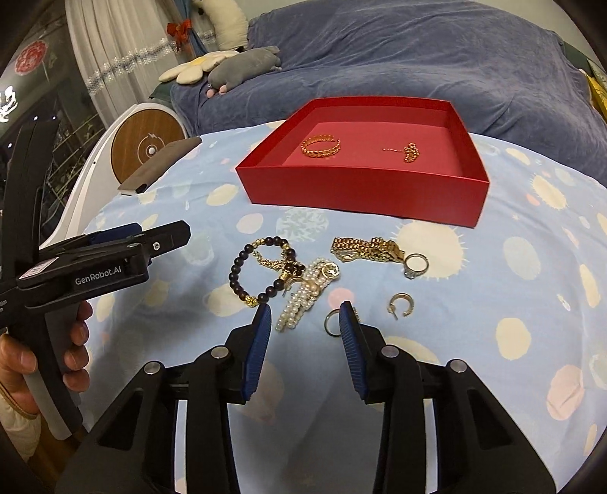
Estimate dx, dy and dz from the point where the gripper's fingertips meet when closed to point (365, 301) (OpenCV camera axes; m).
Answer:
(0.042, 0.002, 0.029)

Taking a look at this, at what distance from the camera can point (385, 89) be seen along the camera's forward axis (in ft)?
2.015

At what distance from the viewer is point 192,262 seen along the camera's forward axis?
0.223 metres

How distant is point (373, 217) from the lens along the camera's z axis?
207 millimetres

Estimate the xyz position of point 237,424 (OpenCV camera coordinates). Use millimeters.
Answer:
(-43, 116, 115)

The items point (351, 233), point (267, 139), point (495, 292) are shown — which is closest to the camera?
point (495, 292)

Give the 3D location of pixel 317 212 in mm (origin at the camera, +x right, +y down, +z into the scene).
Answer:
(14, -34, 227)

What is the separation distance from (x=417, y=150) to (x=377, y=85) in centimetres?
55.7

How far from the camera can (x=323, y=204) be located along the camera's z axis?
0.225 meters

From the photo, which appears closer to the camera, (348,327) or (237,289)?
(348,327)

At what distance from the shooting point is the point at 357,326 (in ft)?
0.317

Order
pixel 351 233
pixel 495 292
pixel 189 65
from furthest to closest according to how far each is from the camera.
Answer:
1. pixel 189 65
2. pixel 351 233
3. pixel 495 292

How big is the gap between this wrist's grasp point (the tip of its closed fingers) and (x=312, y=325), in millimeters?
32

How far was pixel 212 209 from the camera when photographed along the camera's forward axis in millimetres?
275

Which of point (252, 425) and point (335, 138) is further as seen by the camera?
point (335, 138)

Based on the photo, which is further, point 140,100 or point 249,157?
point 140,100

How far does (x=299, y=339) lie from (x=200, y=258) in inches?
5.36

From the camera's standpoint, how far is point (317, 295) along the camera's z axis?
17.0cm

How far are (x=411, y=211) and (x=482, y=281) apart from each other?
0.086 meters

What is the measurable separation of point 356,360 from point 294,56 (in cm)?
149.6

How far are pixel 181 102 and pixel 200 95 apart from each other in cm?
11.0

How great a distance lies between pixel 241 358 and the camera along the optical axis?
7.6cm

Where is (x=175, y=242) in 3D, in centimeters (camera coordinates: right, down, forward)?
(-9.1, -0.3, 14.8)

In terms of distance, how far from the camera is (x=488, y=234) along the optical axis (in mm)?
163

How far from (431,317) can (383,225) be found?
91 mm

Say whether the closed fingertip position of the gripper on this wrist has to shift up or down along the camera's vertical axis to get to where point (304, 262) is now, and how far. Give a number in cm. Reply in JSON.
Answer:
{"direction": "up", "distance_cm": 2.4}

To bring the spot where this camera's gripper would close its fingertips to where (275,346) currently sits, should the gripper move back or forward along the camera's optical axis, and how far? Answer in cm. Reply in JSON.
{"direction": "forward", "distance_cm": 2.0}
